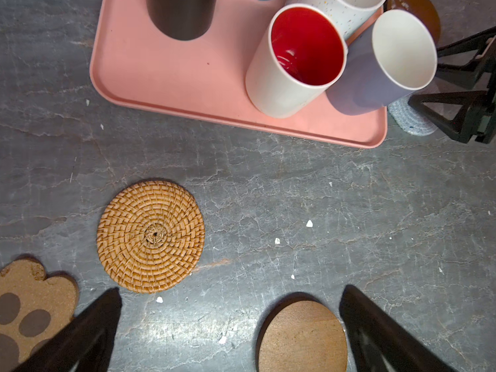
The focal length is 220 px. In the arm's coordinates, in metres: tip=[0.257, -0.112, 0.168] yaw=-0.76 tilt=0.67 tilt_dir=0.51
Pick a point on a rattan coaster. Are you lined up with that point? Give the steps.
Rattan coaster: at (150, 234)
Spot straight below the gripper: (195, 247)
Gap right in the picture ~ -0.048 m
Gap up in the picture ~ 0.014 m
Picture right, in the arm's axes = (cos(yaw), sin(yaw)) = (cos(-0.76), sin(-0.76)) = (0.725, -0.689)
Picture up, in the arm's axes = (-sin(yaw), cos(yaw)) = (0.689, 0.725)
Move = gap right * picture right + gap up * picture up = -0.048 * (0.725, -0.689) + 0.014 * (0.689, 0.725) = (-0.025, 0.043) m
New position = tip + move = (0.257, -0.112) + (-0.025, 0.043) = (0.232, -0.069) m
Distance to move = sqrt((-0.025)**2 + 0.043**2) = 0.050 m
Lined up (within 0.02 m)? 0.050 >= 0.02, so no
